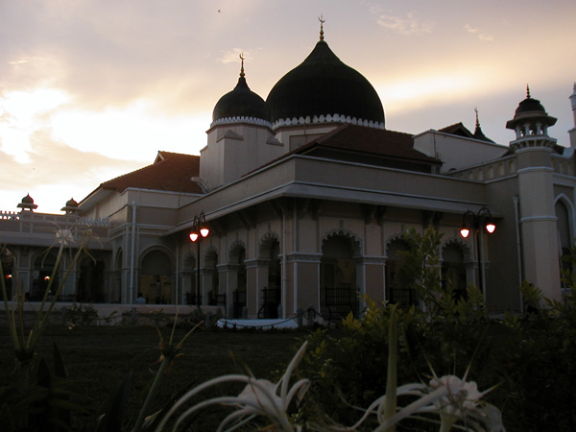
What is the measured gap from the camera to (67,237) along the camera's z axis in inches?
102

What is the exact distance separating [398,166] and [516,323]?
1997cm

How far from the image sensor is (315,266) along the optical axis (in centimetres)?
1892

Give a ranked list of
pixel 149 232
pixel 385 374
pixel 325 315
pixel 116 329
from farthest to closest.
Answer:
pixel 149 232, pixel 325 315, pixel 116 329, pixel 385 374

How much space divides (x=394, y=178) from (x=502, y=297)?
5.71 m

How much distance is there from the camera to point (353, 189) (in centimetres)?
1994

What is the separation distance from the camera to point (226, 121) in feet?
95.6

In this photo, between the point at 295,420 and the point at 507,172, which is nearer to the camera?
the point at 295,420

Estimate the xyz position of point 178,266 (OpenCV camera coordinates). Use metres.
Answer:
(-4.99, 2.29, 27.19)

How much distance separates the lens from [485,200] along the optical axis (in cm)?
2242

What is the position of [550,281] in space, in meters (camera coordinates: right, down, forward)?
(8.51, 2.13, 19.42)

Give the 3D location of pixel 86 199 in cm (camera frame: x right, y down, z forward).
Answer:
(-1162, -97, 3462)

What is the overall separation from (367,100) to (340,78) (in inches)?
64.6

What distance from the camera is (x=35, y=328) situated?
6.72 feet

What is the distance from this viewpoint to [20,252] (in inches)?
1094

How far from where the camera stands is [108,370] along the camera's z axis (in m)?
7.65

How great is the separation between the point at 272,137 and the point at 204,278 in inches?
315

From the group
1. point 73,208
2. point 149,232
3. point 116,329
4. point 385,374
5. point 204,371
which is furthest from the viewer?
point 73,208

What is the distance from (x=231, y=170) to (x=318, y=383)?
25647mm

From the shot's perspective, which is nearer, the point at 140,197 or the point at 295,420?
the point at 295,420

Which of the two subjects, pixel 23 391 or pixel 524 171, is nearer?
pixel 23 391

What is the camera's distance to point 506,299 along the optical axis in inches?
829

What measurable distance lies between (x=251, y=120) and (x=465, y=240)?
1203cm
